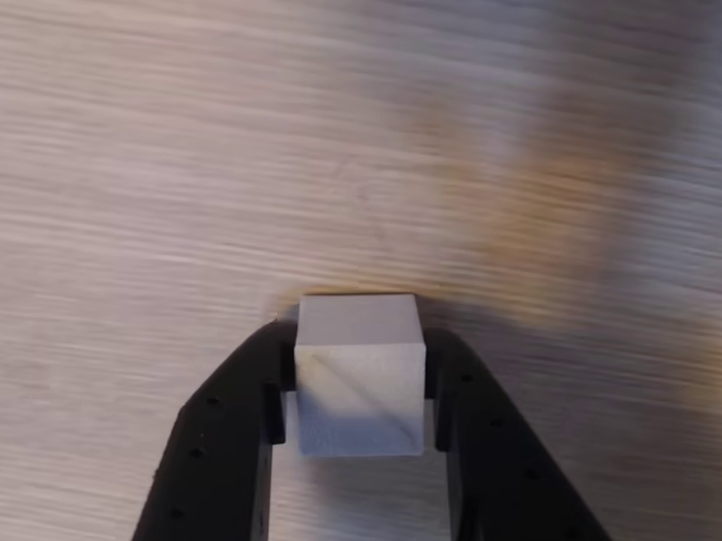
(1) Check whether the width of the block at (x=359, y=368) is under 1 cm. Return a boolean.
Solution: false
